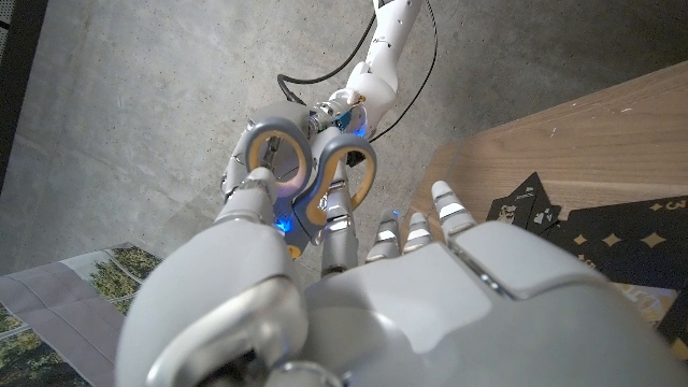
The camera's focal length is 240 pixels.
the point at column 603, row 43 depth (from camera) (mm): 789
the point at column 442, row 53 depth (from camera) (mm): 824
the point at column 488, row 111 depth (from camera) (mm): 827
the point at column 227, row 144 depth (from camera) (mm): 904
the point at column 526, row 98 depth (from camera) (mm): 817
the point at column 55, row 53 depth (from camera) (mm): 934
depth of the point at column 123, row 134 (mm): 937
